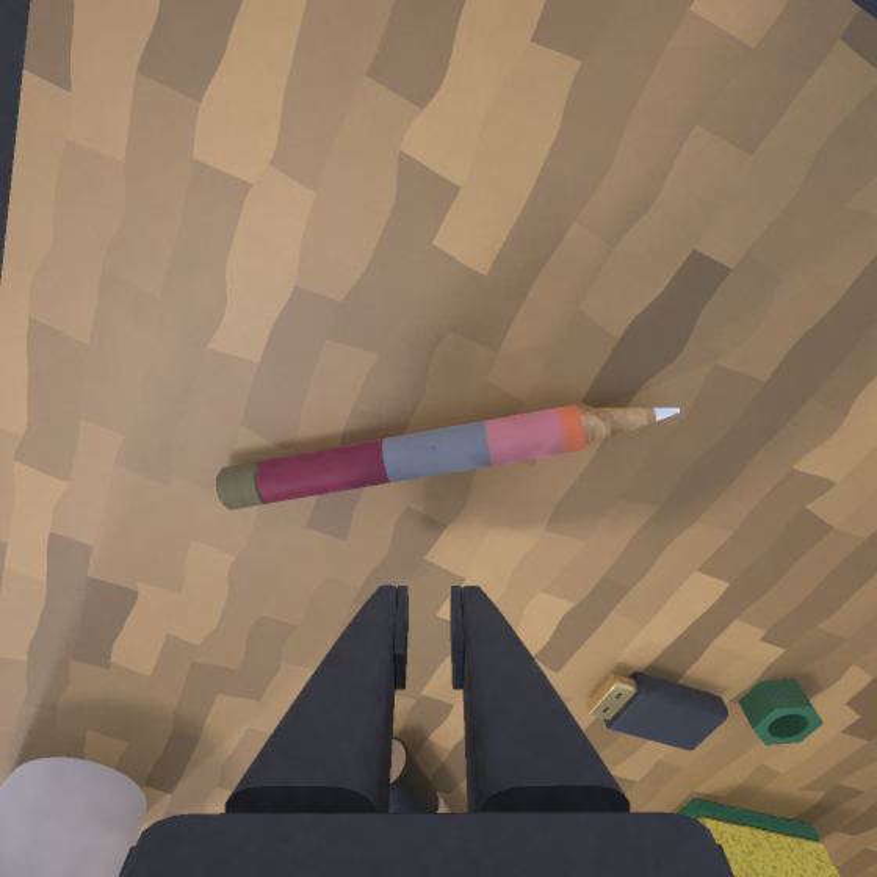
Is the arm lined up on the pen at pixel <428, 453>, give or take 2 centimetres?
no
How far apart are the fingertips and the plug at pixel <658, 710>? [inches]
The fingertips are 3.8 inches from the plug at pixel <658, 710>.
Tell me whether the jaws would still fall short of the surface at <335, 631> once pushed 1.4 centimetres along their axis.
yes
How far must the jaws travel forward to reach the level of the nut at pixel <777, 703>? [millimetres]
Estimated 17 millimetres.
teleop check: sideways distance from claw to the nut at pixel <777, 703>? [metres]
It's 0.109 metres to the right.
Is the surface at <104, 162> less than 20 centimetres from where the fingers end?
yes
